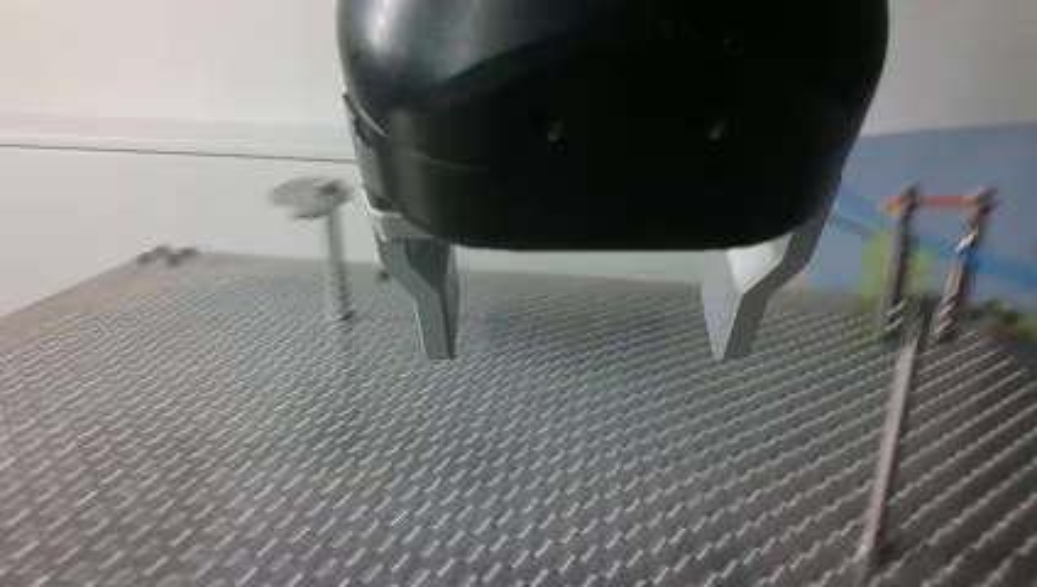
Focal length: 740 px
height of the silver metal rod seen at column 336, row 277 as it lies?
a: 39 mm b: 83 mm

b

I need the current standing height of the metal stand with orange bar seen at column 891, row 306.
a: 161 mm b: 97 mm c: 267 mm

a

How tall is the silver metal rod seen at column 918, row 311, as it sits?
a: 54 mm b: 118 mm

b

